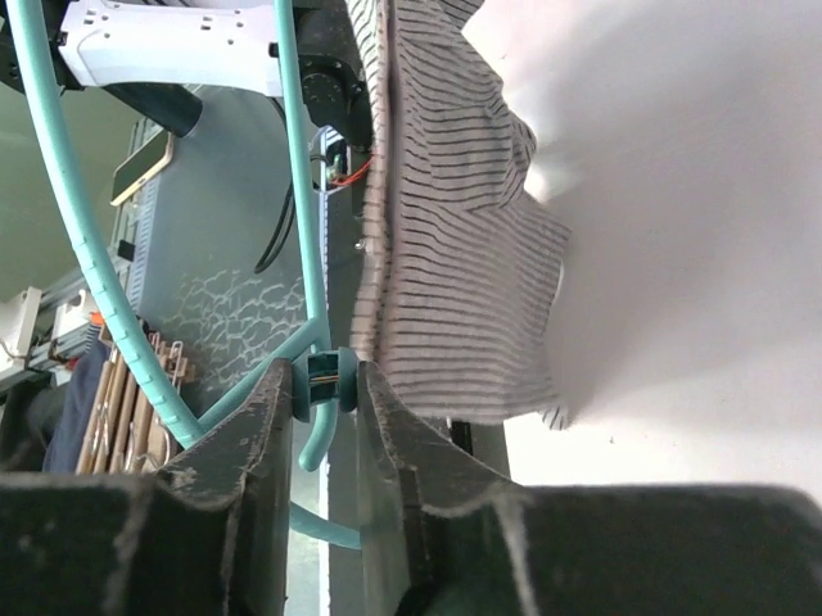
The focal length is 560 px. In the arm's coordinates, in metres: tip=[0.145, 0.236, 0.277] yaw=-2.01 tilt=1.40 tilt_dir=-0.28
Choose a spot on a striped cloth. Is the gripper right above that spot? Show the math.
Striped cloth: pixel (439, 179)
Where the gripper would land: (627, 479)
Error right in the image ≈ 0.004 m
Error up in the image ≈ 0.101 m
Image right, in the arm's axes = (cos(yaw), sin(yaw)) = (cos(-2.01), sin(-2.01)) = (-0.425, -0.905)
Image up, in the arm's axes = (-sin(yaw), cos(yaw)) = (0.905, -0.425)
Move = error right × image right + error up × image up = 0.004 × (-0.425, -0.905) + 0.101 × (0.905, -0.425) = (0.090, -0.047) m
Target = tip + move = (0.145, 0.236) + (0.090, -0.047) = (0.235, 0.189) m
Distance to move = √(0.090² + (-0.047)²) = 0.102 m
Lined up (within 0.02 m)? 0.102 ≥ 0.02, so no
